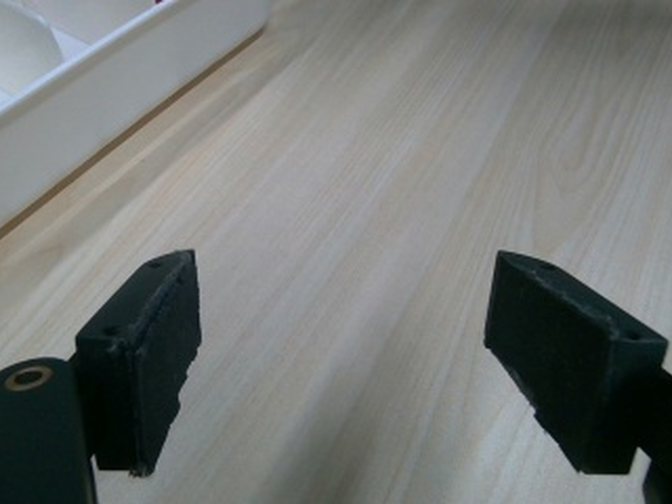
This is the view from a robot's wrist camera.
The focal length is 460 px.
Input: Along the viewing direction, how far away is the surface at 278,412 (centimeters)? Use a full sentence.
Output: By my estimate, the surface at 278,412 is 14.8 cm from the camera.
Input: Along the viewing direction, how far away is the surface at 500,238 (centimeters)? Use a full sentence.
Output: By my estimate, the surface at 500,238 is 19.1 cm from the camera.
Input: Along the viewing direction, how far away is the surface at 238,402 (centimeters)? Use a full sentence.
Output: By my estimate, the surface at 238,402 is 14.9 cm from the camera.
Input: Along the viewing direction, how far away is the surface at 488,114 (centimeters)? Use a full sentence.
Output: By my estimate, the surface at 488,114 is 23.1 cm from the camera.
